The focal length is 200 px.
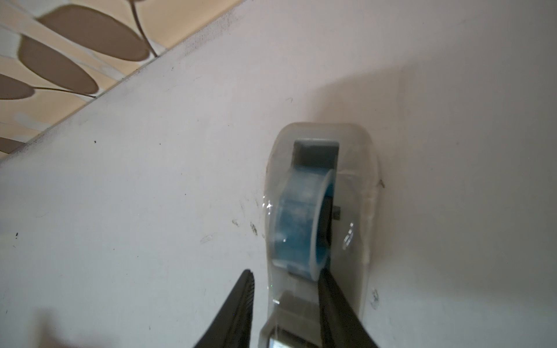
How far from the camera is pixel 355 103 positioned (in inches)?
5.63

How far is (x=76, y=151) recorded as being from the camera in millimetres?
305

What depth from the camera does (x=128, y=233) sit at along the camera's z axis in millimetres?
220

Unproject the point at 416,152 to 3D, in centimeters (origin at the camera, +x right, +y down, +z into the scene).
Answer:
(8.5, -1.1, 12.4)

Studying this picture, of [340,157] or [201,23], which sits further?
[201,23]

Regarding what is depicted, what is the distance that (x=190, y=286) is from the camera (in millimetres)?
175

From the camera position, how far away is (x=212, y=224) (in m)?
0.176

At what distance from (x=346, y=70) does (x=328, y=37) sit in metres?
0.035

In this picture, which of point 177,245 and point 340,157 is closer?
point 340,157

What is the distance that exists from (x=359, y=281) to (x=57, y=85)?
47.4 centimetres

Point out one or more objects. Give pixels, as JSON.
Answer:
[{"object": "clear-shelled tape dispenser", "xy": [319, 211]}]

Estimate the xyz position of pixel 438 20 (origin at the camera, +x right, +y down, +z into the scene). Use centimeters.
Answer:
(10.5, -9.5, 13.1)

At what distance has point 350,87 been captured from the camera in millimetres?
147

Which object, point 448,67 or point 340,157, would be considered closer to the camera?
point 340,157

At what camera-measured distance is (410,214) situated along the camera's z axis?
12.0 cm

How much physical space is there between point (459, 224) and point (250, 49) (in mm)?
211

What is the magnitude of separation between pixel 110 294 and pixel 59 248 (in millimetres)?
140

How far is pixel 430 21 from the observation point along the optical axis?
5.24 inches
